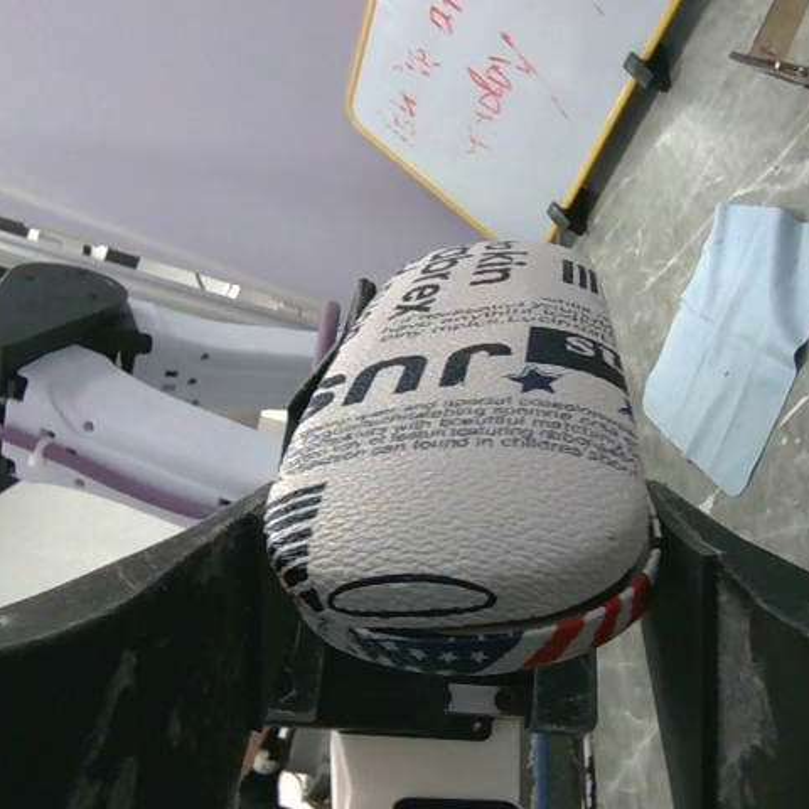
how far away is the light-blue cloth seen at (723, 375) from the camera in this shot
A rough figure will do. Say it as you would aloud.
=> fifteen inches
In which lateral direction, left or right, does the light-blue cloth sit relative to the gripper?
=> right
